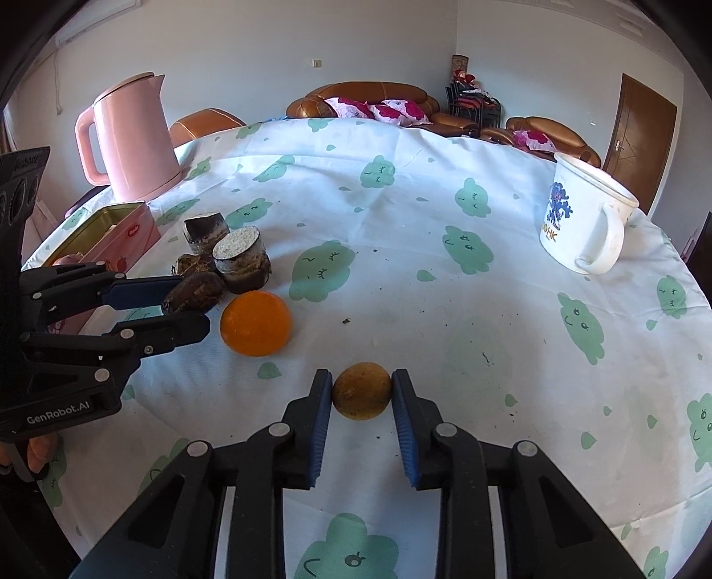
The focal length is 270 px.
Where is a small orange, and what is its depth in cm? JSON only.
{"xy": [256, 322], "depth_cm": 13.2}
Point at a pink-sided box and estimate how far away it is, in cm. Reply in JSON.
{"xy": [132, 230], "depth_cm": 20.1}
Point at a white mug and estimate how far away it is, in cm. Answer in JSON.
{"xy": [577, 228], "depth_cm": 18.0}
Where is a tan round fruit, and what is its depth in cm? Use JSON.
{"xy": [362, 389], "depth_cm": 10.9}
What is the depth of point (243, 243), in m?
0.164
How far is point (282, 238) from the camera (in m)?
0.224
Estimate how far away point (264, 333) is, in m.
0.133
